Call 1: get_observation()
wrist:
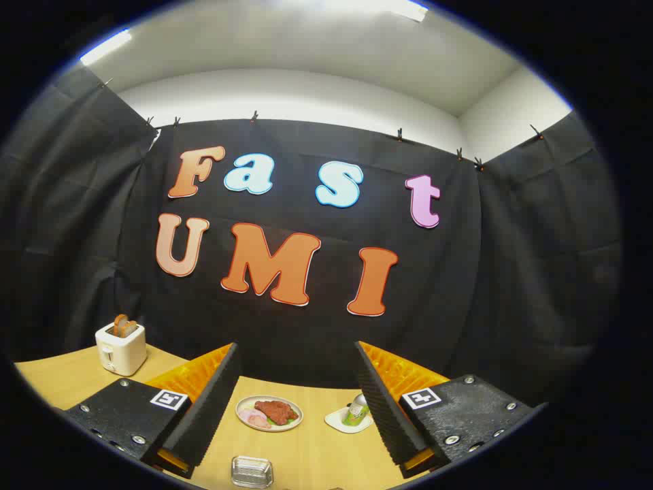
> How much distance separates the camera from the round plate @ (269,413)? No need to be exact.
The depth is 17 inches.
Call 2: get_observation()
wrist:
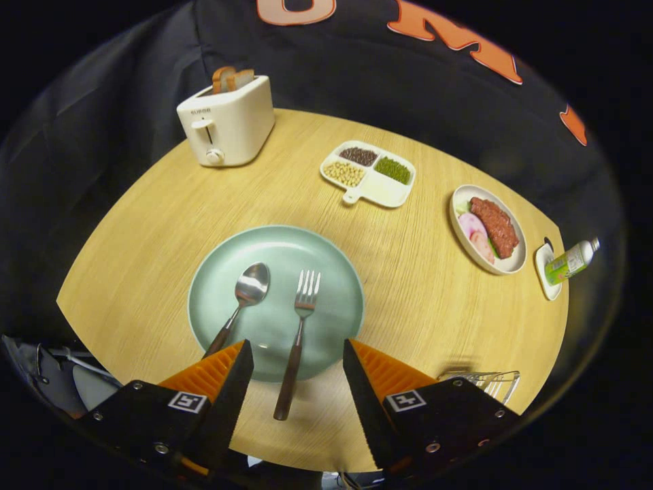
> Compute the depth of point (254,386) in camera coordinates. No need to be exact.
Looks like 8 inches.
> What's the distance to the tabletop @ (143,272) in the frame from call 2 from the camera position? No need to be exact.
Approximately 10 inches.
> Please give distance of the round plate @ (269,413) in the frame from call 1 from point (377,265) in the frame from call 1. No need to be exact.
My estimate is 28 inches.
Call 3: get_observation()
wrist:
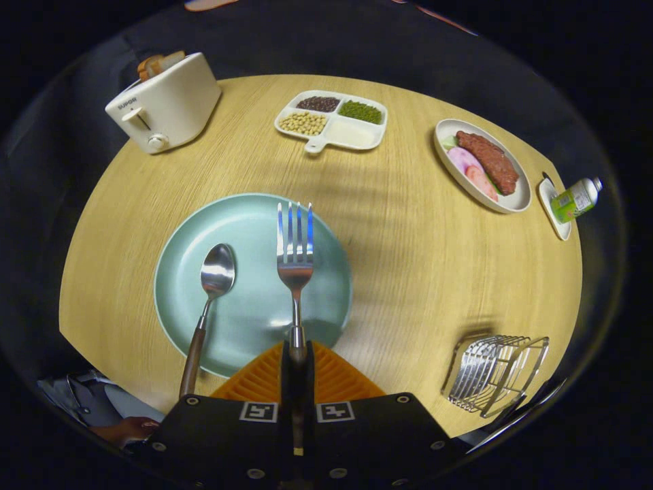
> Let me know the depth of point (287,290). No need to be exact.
Estimated at 9 inches.
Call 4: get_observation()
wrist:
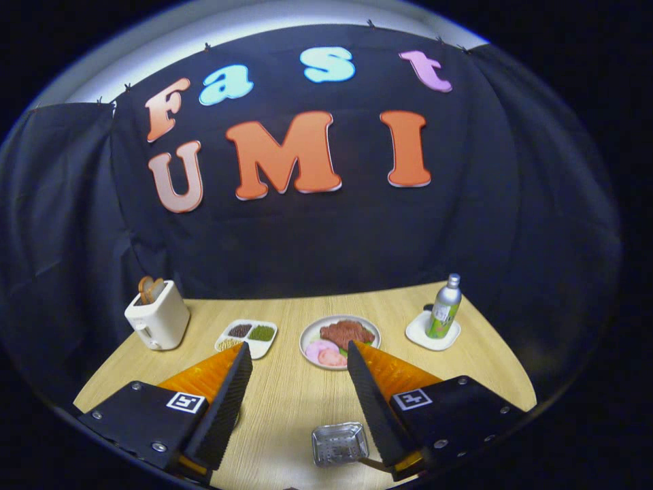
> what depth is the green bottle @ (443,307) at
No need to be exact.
Somewhere near 18 inches.
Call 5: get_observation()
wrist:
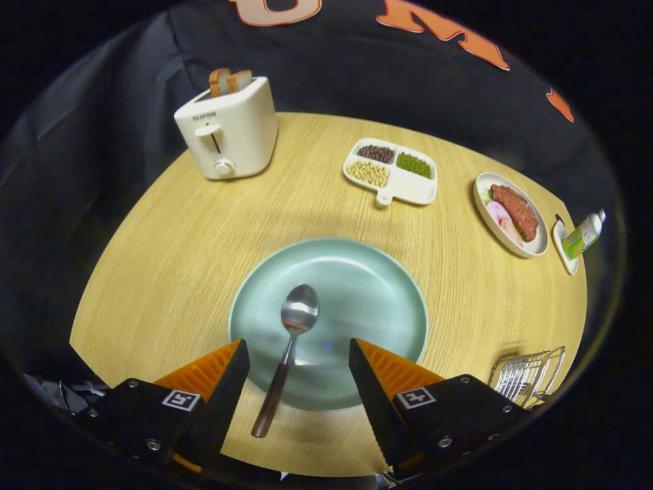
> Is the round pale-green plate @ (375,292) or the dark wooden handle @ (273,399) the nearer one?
The dark wooden handle is nearer the lens.
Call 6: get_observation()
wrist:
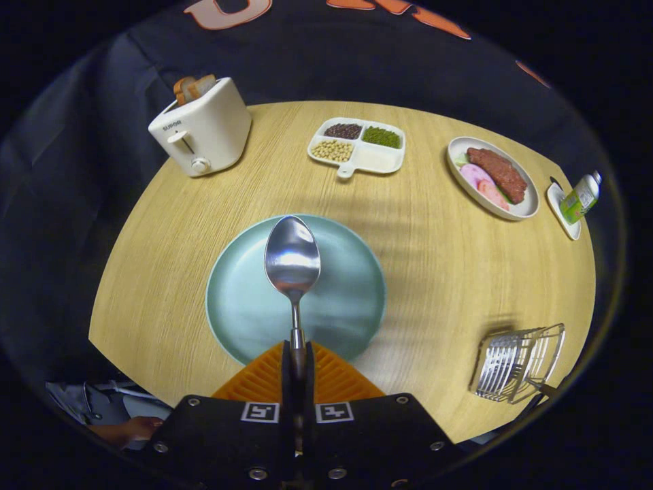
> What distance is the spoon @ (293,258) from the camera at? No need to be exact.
Looks like 7 inches.
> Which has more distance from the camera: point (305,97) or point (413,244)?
Point (305,97) is further away.
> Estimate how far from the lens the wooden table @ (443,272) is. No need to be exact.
Looks like 10 inches.
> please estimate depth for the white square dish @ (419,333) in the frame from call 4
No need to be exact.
20 inches, roughly.
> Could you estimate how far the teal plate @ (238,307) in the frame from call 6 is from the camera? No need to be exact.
10 inches from the camera.
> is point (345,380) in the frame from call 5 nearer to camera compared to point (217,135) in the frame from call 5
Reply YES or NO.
YES
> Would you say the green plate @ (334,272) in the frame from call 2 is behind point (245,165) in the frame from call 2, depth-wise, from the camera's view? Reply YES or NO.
NO
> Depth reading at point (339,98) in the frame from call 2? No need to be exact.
I'd say 22 inches.
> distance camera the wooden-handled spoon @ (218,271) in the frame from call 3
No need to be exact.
It's about 8 inches away.
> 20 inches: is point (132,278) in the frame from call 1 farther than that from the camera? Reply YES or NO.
YES
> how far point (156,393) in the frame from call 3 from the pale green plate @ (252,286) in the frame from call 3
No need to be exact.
It's about 10 inches.
